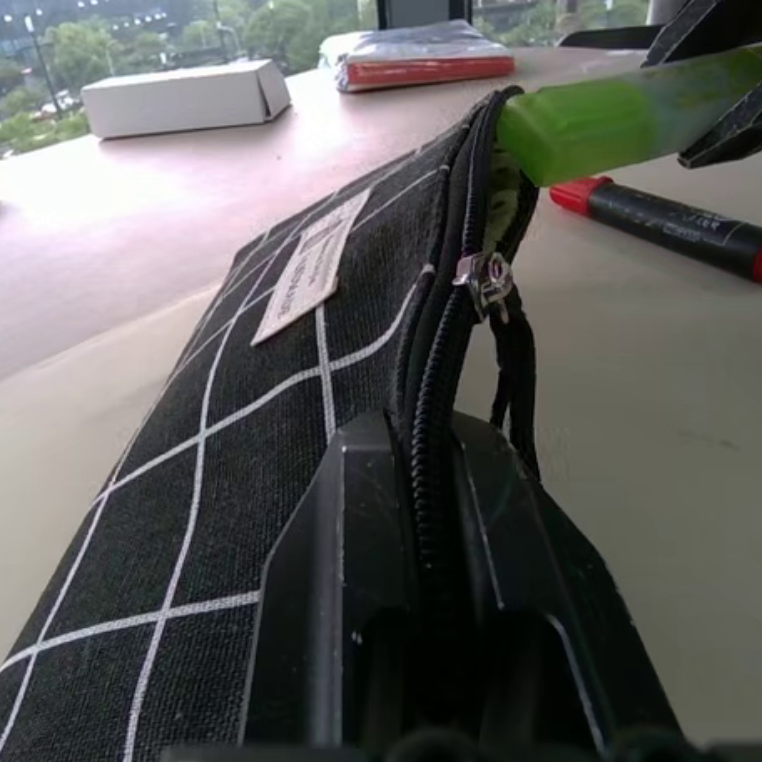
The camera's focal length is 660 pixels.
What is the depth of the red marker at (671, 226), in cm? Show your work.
Actual span ≈ 1.8 cm
Edges: (665, 247), (679, 202)
Span in pixels = √((679 − 665)² + (247 − 202)²) = 47 px
Depth = focal length × actual span ÷ span in pixels = 660 × 1.8 ÷ 47 = 25.3 cm
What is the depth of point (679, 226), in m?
0.251
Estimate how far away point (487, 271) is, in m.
0.097
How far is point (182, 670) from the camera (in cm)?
9.6
